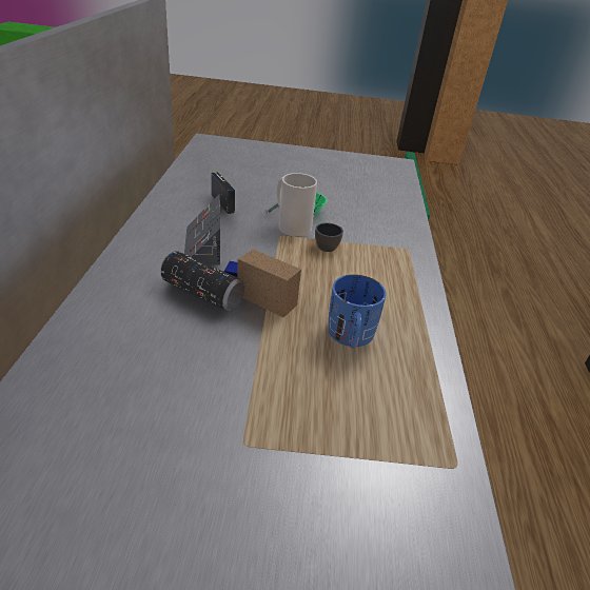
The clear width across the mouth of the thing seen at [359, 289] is 7cm.
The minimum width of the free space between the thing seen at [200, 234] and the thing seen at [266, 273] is 8cm.
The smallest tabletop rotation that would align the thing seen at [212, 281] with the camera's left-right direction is 32°.
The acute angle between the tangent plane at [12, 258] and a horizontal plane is 90°.
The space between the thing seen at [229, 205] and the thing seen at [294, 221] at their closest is 8cm.
